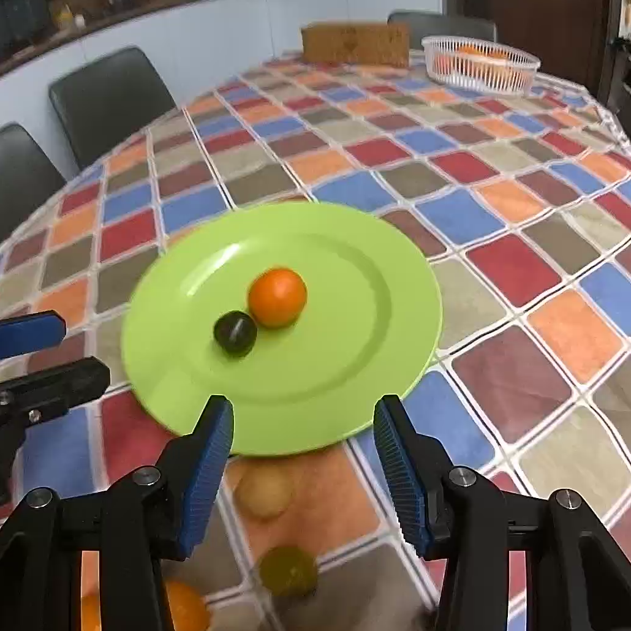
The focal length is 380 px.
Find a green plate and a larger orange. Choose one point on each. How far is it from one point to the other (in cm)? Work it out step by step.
Green plate: at (309, 385), depth ≈ 21.9 cm
Larger orange: at (279, 293), depth ≈ 22.9 cm
Offset in the image plane ≈ 5.7 cm
Depth offset = 22.9 - 21.9 = 1.0 cm
Straight-line distance = √(offset in the image plane² + depth offset²) = √(5.7² + 1.0²) = 5.8 cm
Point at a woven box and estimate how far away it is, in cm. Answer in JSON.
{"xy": [329, 42], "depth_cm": 73.3}
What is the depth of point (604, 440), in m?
0.17
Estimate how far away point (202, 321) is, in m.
0.26
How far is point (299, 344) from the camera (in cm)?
24.0
